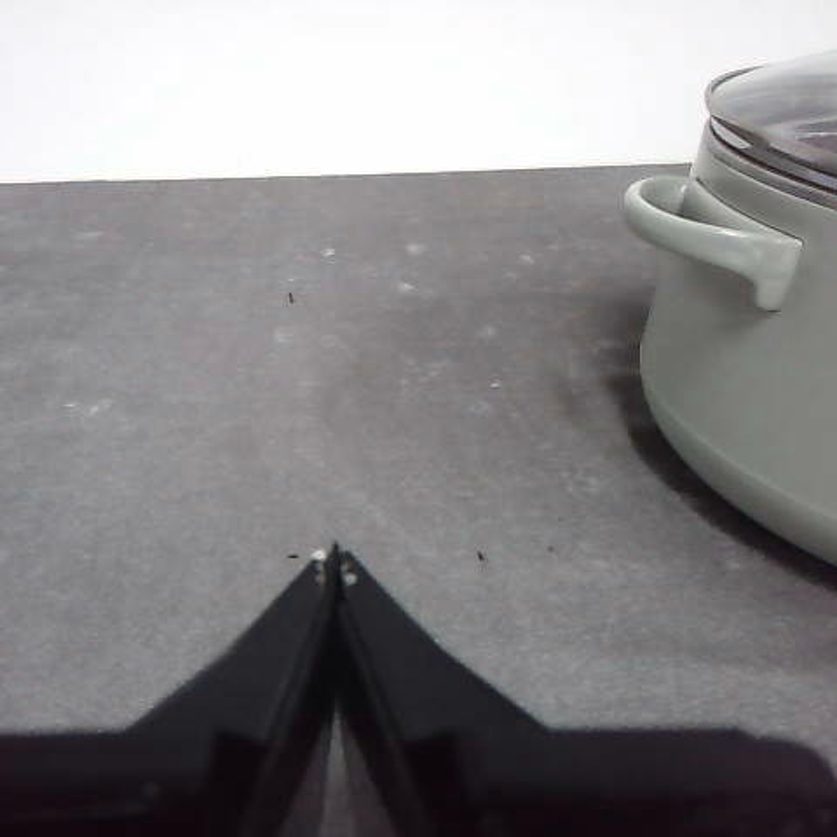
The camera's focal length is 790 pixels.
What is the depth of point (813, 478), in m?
0.269
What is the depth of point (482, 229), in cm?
61.6
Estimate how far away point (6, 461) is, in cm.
36.2
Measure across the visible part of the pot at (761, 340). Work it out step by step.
Actual size ≈ 18.3 cm
Opposite edges: (751, 70), (751, 515)
Size in the image = 515 - 70 = 445 px
